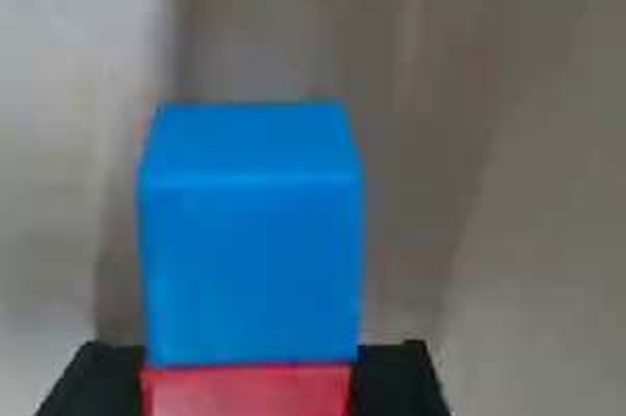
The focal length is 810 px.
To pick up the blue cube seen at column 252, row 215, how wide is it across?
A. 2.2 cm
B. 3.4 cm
B
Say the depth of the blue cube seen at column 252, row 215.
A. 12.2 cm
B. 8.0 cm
A
